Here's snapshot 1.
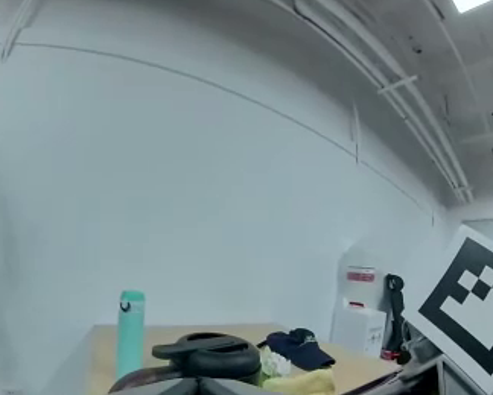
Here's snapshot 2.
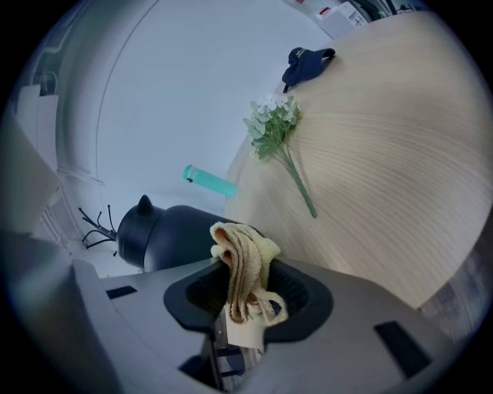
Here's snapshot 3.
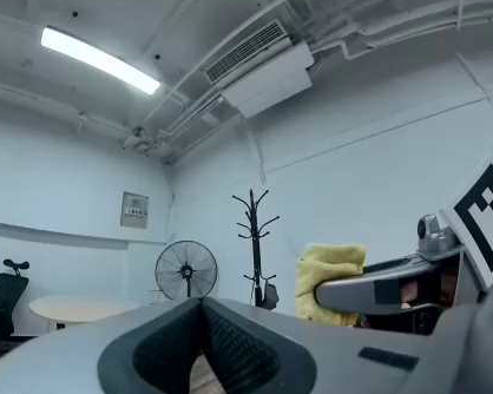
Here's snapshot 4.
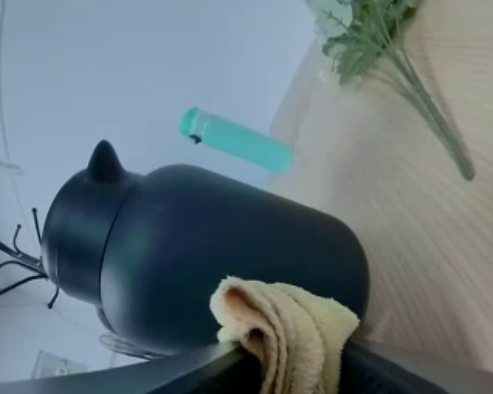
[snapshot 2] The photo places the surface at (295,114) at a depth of 23 centimetres.
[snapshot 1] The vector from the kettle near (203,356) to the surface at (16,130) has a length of 127 centimetres.
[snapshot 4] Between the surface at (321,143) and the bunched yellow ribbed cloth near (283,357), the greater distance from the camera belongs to the surface at (321,143).
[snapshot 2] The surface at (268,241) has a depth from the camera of 10 centimetres.
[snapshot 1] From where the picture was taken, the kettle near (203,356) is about 17 centimetres away.
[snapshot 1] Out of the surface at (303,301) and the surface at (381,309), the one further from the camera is the surface at (381,309).
